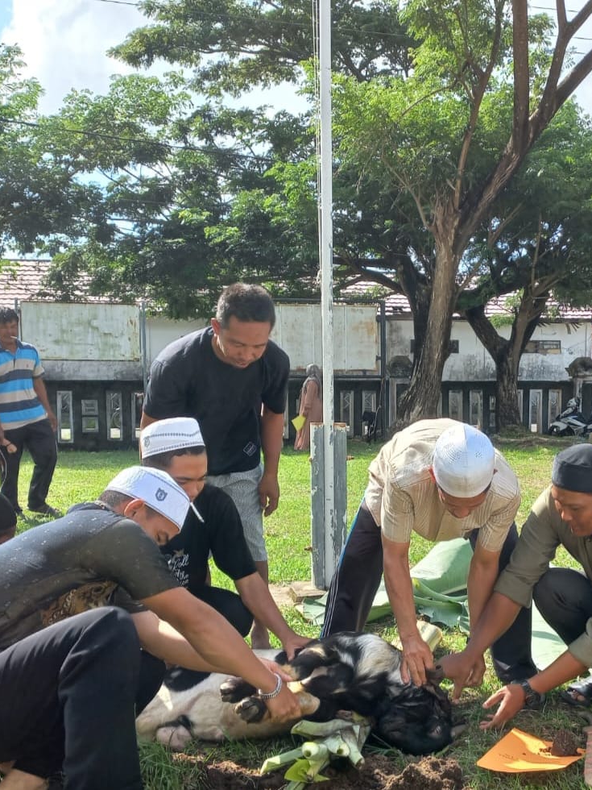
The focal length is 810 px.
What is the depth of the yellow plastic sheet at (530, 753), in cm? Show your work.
Edge pixels: (480, 757), (583, 756)
Real span: about 36.5 cm
Span in pixels = sqrt((583 - 480)^2 + (757 - 756)^2) = 103 px
Depth = focal length * real span / span in pixels = 810 * 36.5 / 103 = 287.0 cm
